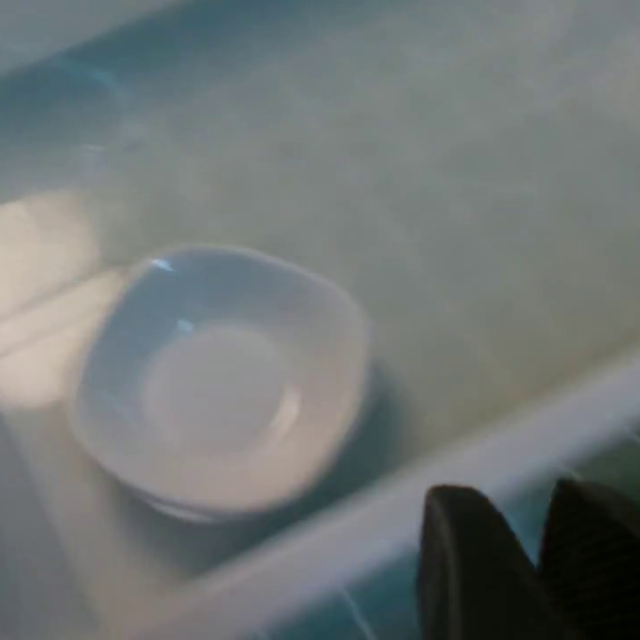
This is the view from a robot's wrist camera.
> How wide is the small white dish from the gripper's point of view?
roughly 12.9 centimeters
